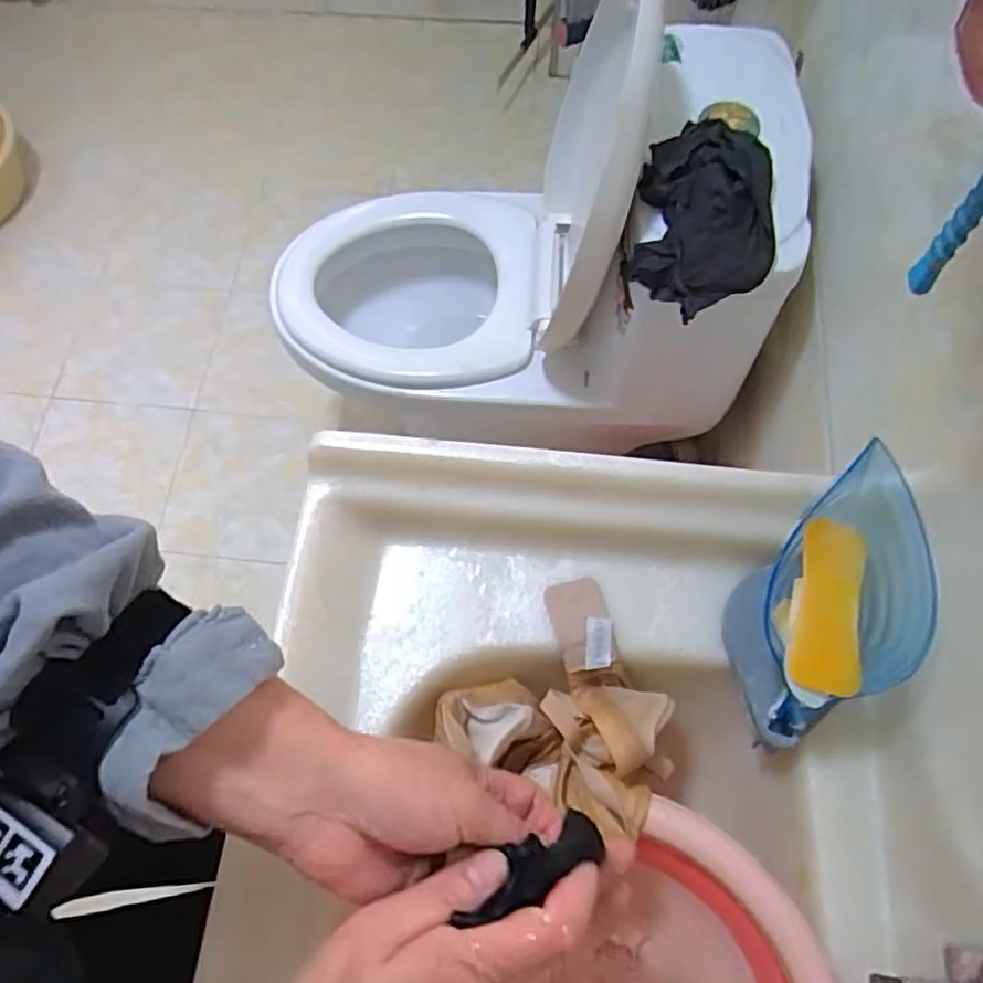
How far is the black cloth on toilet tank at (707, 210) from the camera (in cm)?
77.1
